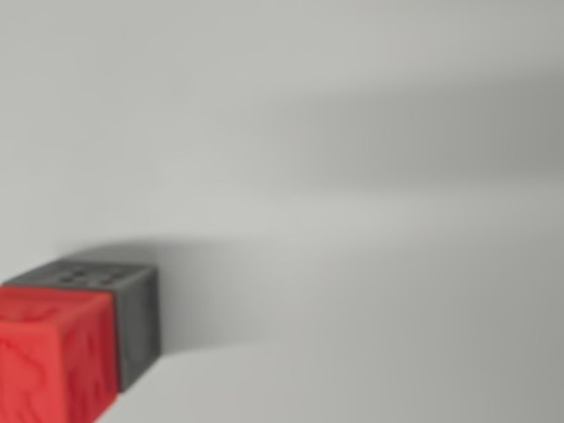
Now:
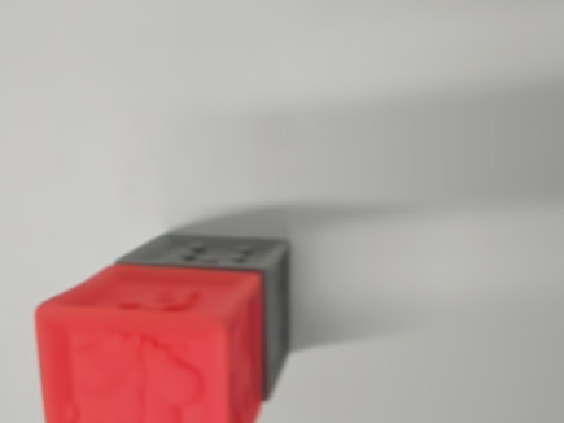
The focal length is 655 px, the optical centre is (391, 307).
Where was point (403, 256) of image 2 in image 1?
[251, 279]
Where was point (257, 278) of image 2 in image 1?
[108, 296]
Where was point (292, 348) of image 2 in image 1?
[162, 352]
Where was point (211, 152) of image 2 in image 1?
[94, 195]
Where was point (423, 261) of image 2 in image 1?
[267, 283]
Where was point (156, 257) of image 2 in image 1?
[40, 279]
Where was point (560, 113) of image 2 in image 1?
[368, 169]
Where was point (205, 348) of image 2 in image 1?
[46, 349]
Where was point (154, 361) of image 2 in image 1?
[9, 358]
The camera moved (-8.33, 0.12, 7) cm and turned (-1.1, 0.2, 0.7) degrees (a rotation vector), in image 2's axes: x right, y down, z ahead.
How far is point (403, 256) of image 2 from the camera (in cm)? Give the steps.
Same point in image 1: (251, 279)
Lens distortion: small
Without the rotation = (251, 279) rotated by (1.1, -0.2, -0.7) degrees = (248, 268)
Disparity in x = 248 − 403 = -155 px
Pixels from centre = 248 − 391 = -143 px
Depth = (focal length × move right − pixels from centre × move ahead) ÷ disparity = (655 × (-8.33) − (-143) × 7) ÷ (-155) = (-5456.15 − (-1001)) ÷ (-155) = -4455.15 ÷ (-155) = 28.7 cm
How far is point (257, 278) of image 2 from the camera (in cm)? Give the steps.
Same point in image 1: (108, 296)
Lens distortion: small
Without the rotation = (108, 296) rotated by (1.1, -0.2, -0.7) degrees = (105, 287)
Disparity in x = 105 − 257 = -152 px
Pixels from centre = 105 − 391 = -286 px
Depth = (focal length × move right − pixels from centre × move ahead) ÷ disparity = (655 × (-8.33) − (-286) × 7) ÷ (-152) = (-5456.15 − (-2002)) ÷ (-152) = -3454.15 ÷ (-152) = 22.7 cm
